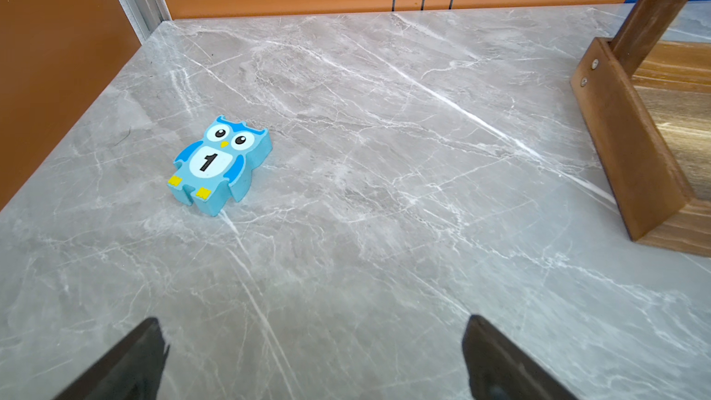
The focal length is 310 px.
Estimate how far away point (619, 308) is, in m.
0.153
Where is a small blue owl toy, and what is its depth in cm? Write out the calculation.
Location: (215, 164)
Edges: (195, 203), (241, 122)
Span in the image = √((241 − 195)² + (203 − 122)²) = 93 px
Physical span ≈ 6.8 cm
Depth = focal length × physical span / span in the image = 310 × 6.8 / 93 = 22.7 cm
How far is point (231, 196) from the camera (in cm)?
21.6
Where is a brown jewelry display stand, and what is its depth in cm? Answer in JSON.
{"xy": [672, 100], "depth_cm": 23.7}
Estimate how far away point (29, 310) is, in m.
0.178
